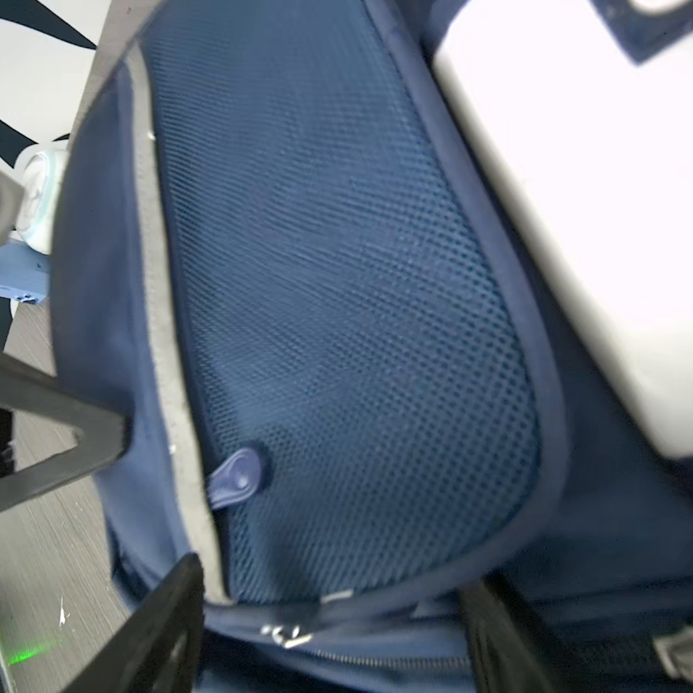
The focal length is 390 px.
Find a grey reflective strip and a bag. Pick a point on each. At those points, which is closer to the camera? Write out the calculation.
Grey reflective strip: at (194, 511), depth ≈ 11.6 cm
Bag: at (387, 439), depth ≈ 9.1 cm
Compare the depths: 9.1 < 11.6
Closer: bag
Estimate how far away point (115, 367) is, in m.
0.146
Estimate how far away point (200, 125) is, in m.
0.139
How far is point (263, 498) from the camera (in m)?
0.109
